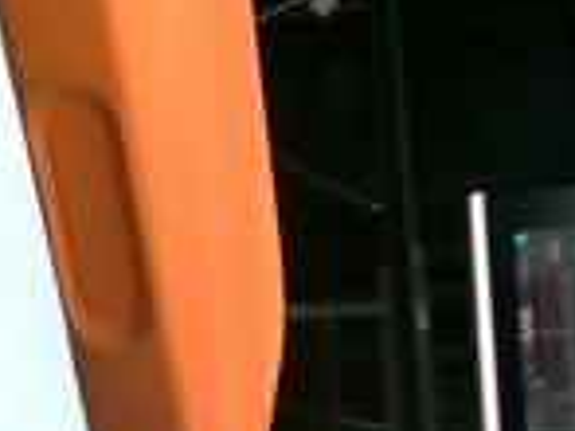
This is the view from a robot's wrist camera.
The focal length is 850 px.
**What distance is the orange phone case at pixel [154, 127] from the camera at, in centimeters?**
~8.1 cm.

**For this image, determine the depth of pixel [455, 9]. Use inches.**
~65.0 in.

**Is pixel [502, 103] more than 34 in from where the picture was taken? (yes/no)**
Yes.

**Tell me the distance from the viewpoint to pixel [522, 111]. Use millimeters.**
~1625 mm.

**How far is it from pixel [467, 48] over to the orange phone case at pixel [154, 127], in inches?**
~64.2 in.

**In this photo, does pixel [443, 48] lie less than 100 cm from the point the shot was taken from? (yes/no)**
No.

